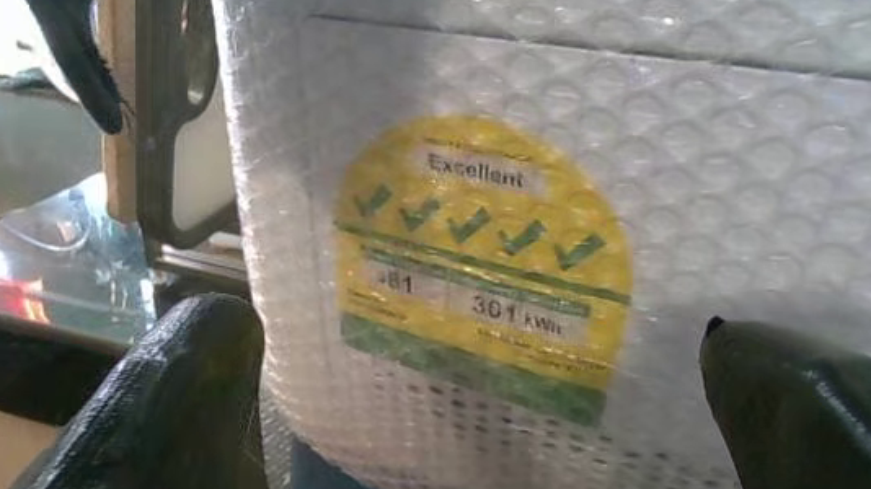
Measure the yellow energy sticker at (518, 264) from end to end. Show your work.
Physical size: about 8.0 cm
Opposite edges: (339, 205), (629, 301)
Apparent size = sqrt((629 - 339)^2 + (301 - 205)^2) = 305 px
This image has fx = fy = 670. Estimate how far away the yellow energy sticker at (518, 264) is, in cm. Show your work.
Distance = focal length * physical size / apparent size = 670 * 8.0 / 305 = 17.6 cm
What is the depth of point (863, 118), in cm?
12.0
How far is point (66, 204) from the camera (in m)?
0.60
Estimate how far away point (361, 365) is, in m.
0.21
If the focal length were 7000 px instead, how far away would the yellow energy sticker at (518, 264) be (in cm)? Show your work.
Distance = focal length * physical size / apparent size = 7000 * 8.0 / 305 = 183.6 cm
